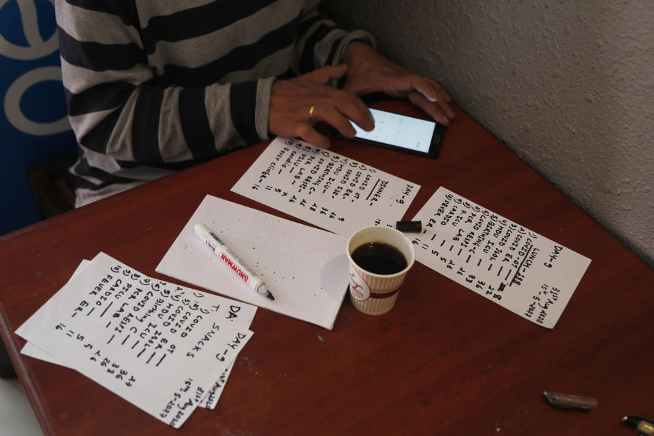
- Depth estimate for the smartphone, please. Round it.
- 92 cm
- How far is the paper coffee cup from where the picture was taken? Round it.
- 70 cm
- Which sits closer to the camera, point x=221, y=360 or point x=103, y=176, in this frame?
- point x=221, y=360
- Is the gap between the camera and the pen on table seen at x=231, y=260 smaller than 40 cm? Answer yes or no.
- no
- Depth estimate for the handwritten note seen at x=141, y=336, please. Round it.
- 71 cm
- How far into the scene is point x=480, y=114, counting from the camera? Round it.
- 97 cm
